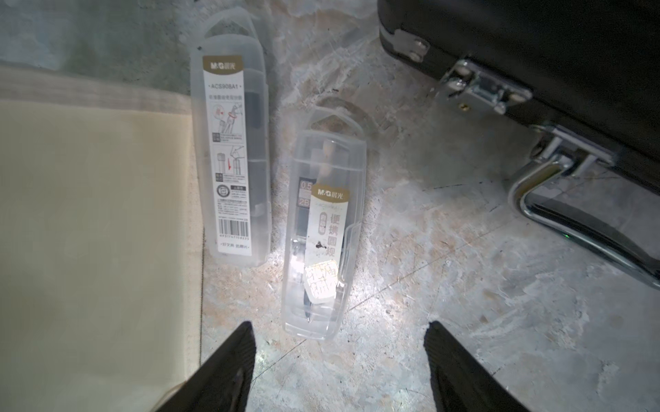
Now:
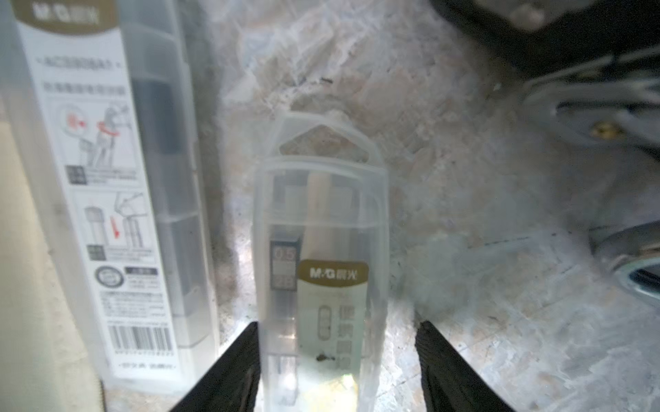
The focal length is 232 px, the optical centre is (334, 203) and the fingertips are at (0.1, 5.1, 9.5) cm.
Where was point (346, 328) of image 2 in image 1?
[334, 228]
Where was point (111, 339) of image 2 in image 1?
[219, 227]
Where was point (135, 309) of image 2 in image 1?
[233, 209]
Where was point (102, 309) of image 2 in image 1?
[217, 209]
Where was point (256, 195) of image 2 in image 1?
[295, 152]
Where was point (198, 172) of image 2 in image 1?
[268, 138]
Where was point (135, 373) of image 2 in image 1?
[228, 249]
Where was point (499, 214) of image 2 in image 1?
[441, 168]
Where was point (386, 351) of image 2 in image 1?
[372, 263]
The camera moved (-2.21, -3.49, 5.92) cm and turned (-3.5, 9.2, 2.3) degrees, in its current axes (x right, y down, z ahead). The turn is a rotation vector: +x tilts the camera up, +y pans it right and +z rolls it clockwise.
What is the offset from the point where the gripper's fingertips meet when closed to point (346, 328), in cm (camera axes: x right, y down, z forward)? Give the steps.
Same point in image 1: (334, 228)
Lens distortion: small
Corrected for the turn = (334, 228) rotated by (3.5, -9.2, -2.3) degrees = (297, 215)
Parallax in y = 215 − 328 = -113 px
Pixels from centre = 215 − 203 = 12 px
Depth = (focal length × move down − pixels from centre × move ahead) ÷ parallax = (232 × (-3.49) − 12 × 5.92) ÷ (-113) = (-809.68 − 71.04) ÷ (-113) = -880.72 ÷ (-113) = 7.8 cm
Right of the camera ≈ 0.4 cm
Down from the camera ≈ 3.9 cm
Offset = (right, down, depth) − fingertips = (0.4, 3.9, 7.8) − (0.1, 5.1, 9.5) = (0.3, -1.2, -1.7) cm
Between the fingers? maybe
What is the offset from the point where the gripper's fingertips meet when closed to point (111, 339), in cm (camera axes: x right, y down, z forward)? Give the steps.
Same point in image 1: (219, 227)
Lens distortion: small
Corrected for the turn = (219, 227) rotated by (3.5, -9.2, -2.3) degrees = (170, 220)
Parallax in y = 220 − 339 = -119 px
Pixels from centre = 220 − 203 = 17 px
Depth = (focal length × move down − pixels from centre × move ahead) ÷ parallax = (232 × (-3.49) − 17 × 5.92) ÷ (-119) = (-809.68 − 100.64) ÷ (-119) = -910.32 ÷ (-119) = 7.6 cm
Right of the camera ≈ -7.3 cm
Down from the camera ≈ 4.2 cm
Offset = (right, down, depth) − fingertips = (-7.3, 4.2, 7.6) − (0.1, 5.1, 9.5) = (-7.4, -0.9, -1.9) cm
Between the fingers? no
